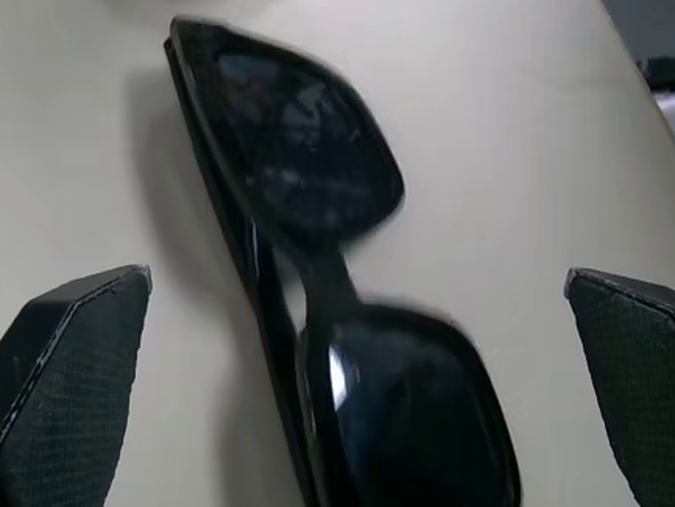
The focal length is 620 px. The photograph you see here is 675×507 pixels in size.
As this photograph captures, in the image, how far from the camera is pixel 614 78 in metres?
0.195

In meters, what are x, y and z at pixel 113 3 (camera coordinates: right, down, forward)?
(-0.063, -0.070, 0.164)

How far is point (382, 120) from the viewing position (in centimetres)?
16.9

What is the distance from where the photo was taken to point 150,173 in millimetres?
148

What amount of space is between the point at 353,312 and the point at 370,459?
1.08 inches

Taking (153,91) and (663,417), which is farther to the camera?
(153,91)

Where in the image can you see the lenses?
(332,161)

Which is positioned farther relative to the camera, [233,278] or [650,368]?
[233,278]

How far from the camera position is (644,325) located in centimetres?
8.3

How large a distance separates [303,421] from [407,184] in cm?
7.3

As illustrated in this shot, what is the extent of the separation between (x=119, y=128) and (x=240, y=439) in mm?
82

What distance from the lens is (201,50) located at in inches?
5.55

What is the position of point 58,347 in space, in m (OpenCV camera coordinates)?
(-0.031, 0.011, 0.067)

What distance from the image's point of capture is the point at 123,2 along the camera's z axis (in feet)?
0.541

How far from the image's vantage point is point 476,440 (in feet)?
0.412

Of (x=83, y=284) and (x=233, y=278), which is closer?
(x=83, y=284)

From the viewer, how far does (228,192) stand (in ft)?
0.456
